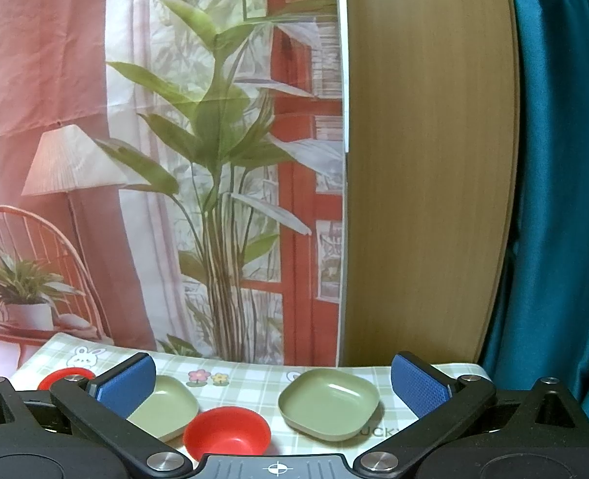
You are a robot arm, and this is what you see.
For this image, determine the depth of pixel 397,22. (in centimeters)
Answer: 52.0 centimeters
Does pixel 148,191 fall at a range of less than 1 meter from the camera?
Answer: Yes
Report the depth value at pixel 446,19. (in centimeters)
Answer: 50.3 centimeters
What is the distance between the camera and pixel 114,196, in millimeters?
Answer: 608 millimeters
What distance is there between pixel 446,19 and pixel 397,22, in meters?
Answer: 0.086 meters
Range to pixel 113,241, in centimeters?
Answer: 64.4 centimeters
